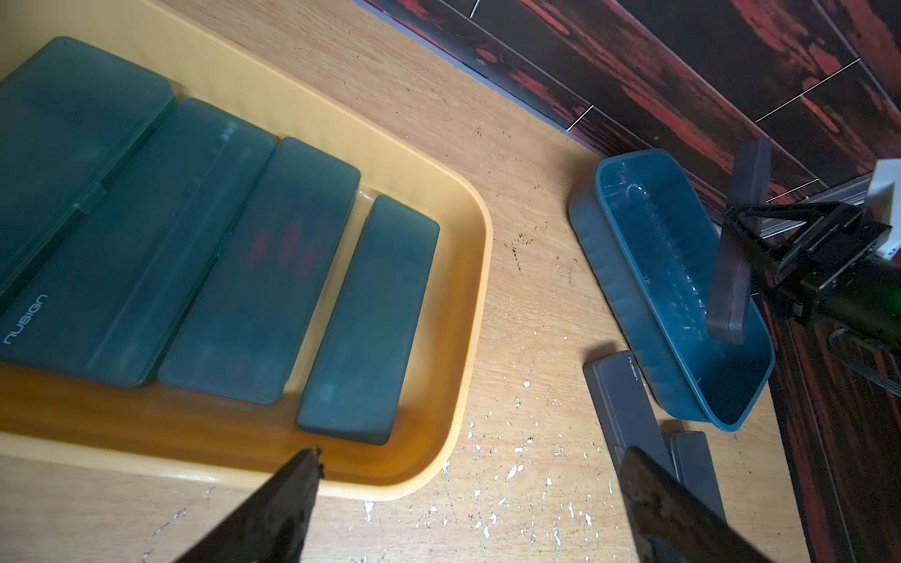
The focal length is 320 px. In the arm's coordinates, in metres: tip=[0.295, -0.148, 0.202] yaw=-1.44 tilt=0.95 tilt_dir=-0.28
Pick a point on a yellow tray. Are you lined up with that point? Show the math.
Yellow tray: pixel (157, 429)
Where the gripper would land, going straight down: (351, 436)
Error right in the picture: about -0.111 m
Error up in the picture: about 0.007 m
Picture right, in the arm's axes = (cos(yaw), sin(yaw)) = (cos(-1.44), sin(-1.44)) = (0.130, -0.991)
Picture up, in the arm's axes = (-sin(yaw), cos(yaw)) = (0.991, 0.130)
Move = error right * picture right + error up * picture up = -0.111 * (0.130, -0.991) + 0.007 * (0.991, 0.130) = (-0.007, 0.111) m
New position = tip + move = (0.295, -0.148) + (-0.007, 0.111) = (0.288, -0.037) m
Length of the move = sqrt((-0.007)^2 + 0.111^2) = 0.111 m
Lined up (within 0.02 m)? 0.111 >= 0.02, so no
